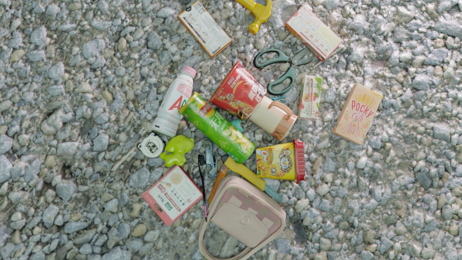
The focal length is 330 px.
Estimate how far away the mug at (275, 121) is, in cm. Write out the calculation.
Edges: (257, 105), (290, 128)
Real size parallel to the image plane ~ 11.0 cm
Size in pixels = sqrt((290 - 257)**2 + (128 - 105)**2) = 40 px
Distance = focal length * real size / size in pixels = 330 * 11.0 / 40 = 90.8 cm
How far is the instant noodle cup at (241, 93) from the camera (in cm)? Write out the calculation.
Edges: (239, 61), (210, 102)
Real size parallel to the image plane ~ 13.5 cm
Size in pixels = sqrt((239 - 210)**2 + (102 - 61)**2) = 50 px
Distance = focal length * real size / size in pixels = 330 * 13.5 / 50 = 89.1 cm
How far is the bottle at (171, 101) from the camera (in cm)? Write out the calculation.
Edges: (188, 66), (162, 134)
Real size parallel to the image plane ~ 19.9 cm
Size in pixels = sqrt((188 - 162)**2 + (134 - 66)**2) = 73 px
Distance = focal length * real size / size in pixels = 330 * 19.9 / 73 = 90.0 cm
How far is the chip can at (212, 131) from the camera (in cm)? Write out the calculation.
Edges: (187, 102), (249, 156)
Real size parallel to the image plane ~ 21.8 cm
Size in pixels = sqrt((249 - 187)**2 + (156 - 102)**2) = 82 px
Distance = focal length * real size / size in pixels = 330 * 21.8 / 82 = 87.7 cm
